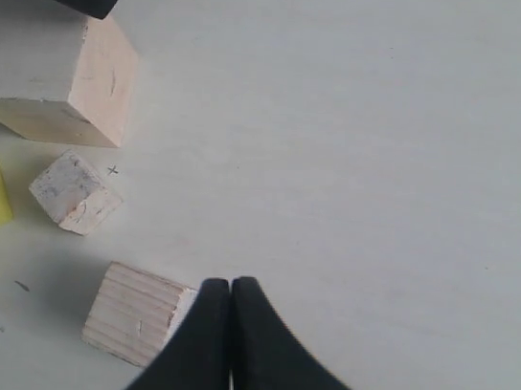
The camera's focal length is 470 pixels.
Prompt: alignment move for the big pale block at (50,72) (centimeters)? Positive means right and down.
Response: (-10.8, -3.4)

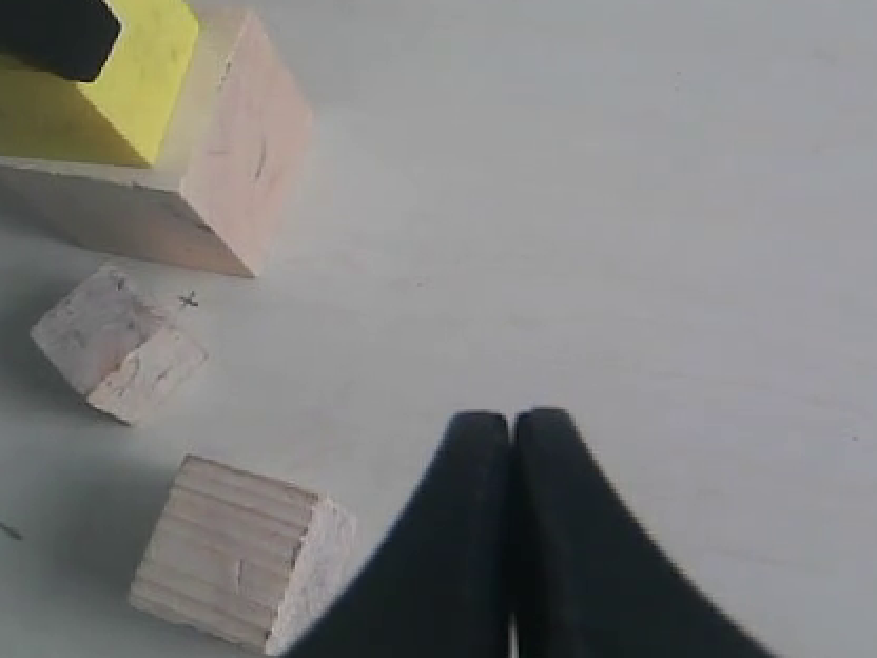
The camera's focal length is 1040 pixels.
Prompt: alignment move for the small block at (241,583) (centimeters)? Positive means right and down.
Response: (-8.0, 15.4)

